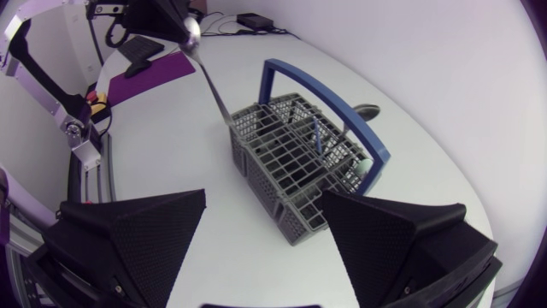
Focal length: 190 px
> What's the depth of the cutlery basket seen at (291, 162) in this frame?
Close to 25 centimeters.
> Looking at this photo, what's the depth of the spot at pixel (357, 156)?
Roughly 28 centimeters.
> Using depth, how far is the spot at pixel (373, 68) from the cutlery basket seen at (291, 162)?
Estimated: 62 centimeters.
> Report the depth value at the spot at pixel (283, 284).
25 centimeters.
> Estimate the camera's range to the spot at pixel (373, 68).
Depth: 63 centimeters.
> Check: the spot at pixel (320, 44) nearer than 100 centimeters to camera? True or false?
True.
